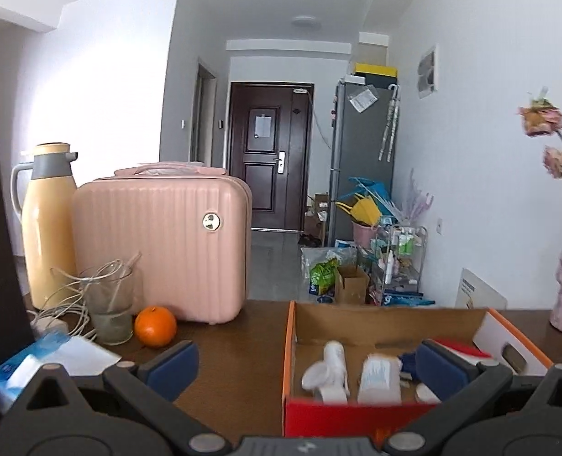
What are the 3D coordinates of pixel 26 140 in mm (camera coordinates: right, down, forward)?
(-2543, -931, 2624)

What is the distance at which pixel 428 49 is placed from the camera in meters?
2.06

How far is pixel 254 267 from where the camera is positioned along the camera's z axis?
3.35 meters

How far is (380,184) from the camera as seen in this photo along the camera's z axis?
8.676 feet

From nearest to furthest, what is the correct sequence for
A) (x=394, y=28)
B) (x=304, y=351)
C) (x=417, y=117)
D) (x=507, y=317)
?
1. (x=304, y=351)
2. (x=507, y=317)
3. (x=417, y=117)
4. (x=394, y=28)

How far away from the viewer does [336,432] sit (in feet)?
0.90

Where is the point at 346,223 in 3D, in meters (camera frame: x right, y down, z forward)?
(0.596, -0.043, 3.094)

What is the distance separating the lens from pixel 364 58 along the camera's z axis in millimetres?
3383

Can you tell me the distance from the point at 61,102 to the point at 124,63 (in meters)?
0.74

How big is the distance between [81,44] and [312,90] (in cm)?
310.4

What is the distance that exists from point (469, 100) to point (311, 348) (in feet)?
5.26

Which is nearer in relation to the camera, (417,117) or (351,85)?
(417,117)

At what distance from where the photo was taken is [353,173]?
3.04m

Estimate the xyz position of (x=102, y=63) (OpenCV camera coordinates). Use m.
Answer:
(-1.598, -1.482, 2.470)

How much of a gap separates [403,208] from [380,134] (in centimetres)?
79.1

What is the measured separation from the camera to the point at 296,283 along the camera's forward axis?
2.96 meters

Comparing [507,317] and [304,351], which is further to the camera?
[507,317]

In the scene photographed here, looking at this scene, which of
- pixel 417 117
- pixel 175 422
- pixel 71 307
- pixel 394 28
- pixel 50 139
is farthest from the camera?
pixel 394 28

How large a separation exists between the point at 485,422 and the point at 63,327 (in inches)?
21.69

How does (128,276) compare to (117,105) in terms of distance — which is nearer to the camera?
(128,276)

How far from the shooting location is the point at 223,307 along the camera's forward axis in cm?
52.4

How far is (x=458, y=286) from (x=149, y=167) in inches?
58.52

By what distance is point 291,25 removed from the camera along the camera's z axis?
3.62 m
